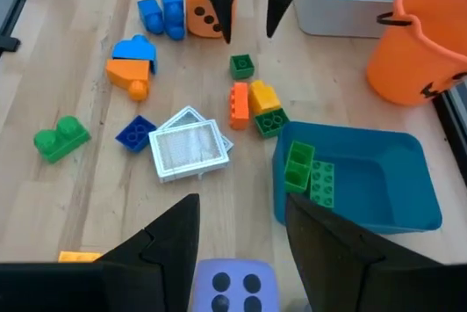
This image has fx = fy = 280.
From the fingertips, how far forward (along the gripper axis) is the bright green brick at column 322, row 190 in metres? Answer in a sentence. The approach depth from the fingertips to the bright green brick at column 322, row 190 is about 0.235 m.
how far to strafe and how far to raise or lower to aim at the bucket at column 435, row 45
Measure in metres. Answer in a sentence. In its own frame, the gripper should go toward the bucket by 0.260 m to the right and 0.062 m up.
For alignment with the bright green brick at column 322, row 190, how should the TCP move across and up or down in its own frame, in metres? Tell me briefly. Shift 0.132 m to the right and 0.116 m down.
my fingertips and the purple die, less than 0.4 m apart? yes
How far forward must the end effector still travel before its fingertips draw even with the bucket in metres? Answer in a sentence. In the pointing direction, the distance still to close between the jaws and the bucket is 0.272 m.
